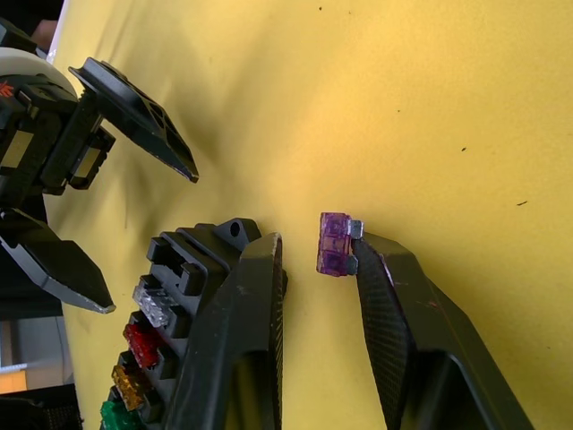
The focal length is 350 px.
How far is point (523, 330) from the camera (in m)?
0.075
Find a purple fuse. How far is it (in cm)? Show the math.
Position in the image: (332, 244)
Opposite edges: (337, 276), (342, 213)
Apparent size = sqrt((342 - 337)^2 + (276 - 213)^2) = 63 px
True size ≈ 1.9 cm
Distance from the camera = focal length * true size / apparent size = 350 * 1.9 / 63 = 10.6 cm
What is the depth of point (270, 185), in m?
0.136
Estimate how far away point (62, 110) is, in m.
0.162
